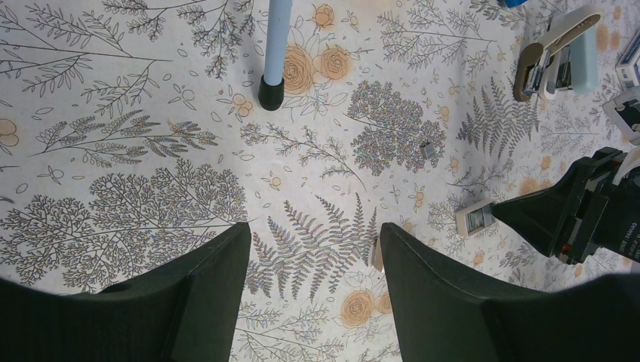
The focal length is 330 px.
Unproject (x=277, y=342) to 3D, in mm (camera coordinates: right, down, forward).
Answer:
(-40, 144, 294)

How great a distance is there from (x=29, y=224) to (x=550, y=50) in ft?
1.715

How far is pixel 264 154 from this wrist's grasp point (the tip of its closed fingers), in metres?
0.133

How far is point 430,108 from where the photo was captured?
1.121 feet

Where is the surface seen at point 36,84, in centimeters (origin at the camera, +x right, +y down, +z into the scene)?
(-17.4, -6.1, 19.6)

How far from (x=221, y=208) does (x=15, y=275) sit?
13.2 cm

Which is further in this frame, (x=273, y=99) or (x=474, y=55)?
(x=474, y=55)

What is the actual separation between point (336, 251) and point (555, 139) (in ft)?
1.220

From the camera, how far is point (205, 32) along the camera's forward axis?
23.5 centimetres

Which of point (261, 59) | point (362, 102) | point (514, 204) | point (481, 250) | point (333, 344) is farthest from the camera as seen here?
point (481, 250)

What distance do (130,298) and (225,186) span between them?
0.204m

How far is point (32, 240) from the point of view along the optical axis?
0.672 feet

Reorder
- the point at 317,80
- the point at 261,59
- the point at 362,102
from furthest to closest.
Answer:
1. the point at 362,102
2. the point at 317,80
3. the point at 261,59

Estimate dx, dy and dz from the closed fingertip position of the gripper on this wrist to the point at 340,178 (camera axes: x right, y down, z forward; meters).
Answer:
(0.019, -0.024, 0.153)

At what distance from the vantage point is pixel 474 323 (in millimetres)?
62

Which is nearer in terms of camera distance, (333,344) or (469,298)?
(469,298)

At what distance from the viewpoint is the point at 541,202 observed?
0.319 metres

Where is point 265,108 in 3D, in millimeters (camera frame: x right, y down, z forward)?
(-44, -59, 256)

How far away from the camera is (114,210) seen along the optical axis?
22.3cm

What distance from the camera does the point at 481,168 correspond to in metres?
0.390

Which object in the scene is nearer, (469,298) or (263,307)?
(469,298)

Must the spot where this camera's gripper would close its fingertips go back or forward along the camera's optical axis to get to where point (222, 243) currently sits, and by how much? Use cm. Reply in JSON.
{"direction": "back", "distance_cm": 3.9}

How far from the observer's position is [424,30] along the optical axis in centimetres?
32.5

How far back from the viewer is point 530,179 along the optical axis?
1.439ft

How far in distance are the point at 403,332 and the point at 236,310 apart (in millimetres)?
63

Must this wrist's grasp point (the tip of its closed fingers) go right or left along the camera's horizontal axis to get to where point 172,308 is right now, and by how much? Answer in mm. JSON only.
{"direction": "left", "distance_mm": 30}

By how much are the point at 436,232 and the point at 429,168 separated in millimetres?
76
